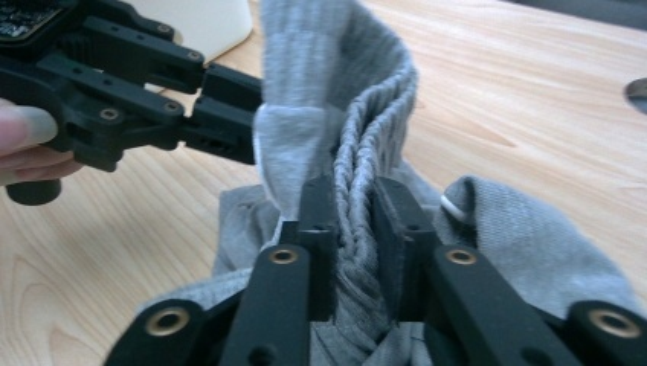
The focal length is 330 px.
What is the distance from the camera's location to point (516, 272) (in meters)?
0.14

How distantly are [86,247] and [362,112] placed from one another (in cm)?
21.5

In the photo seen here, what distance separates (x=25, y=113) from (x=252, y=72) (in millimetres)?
232

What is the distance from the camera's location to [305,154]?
113mm

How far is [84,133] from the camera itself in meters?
0.12

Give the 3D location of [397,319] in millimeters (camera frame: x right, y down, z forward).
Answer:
(18, 32, 78)

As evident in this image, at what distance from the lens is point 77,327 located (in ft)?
0.63

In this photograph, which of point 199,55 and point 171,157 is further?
point 171,157

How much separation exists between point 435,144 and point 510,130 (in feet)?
0.18

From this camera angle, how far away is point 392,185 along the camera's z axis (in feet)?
0.33

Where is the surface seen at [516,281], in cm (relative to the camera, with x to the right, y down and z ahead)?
(8.3, 4.2, 14.1)

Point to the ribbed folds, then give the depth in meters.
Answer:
[354,206], 0.099 meters

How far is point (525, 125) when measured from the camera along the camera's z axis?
0.24m

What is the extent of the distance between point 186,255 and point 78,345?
2.88 inches

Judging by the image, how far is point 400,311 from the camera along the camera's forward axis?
0.08 metres

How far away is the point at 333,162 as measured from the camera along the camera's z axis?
121mm

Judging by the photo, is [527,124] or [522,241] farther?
[527,124]

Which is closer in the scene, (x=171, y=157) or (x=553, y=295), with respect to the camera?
(x=553, y=295)
